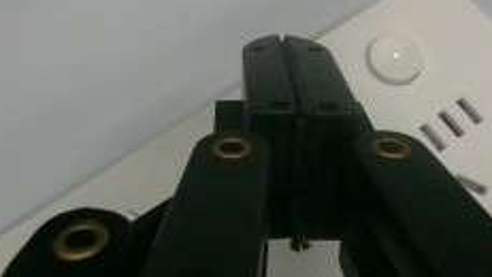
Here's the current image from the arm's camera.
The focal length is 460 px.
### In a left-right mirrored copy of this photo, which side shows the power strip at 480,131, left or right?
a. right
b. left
b.

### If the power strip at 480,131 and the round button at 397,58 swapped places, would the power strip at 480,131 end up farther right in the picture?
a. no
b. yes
a.

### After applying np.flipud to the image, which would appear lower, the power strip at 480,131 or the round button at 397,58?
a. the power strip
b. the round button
b.

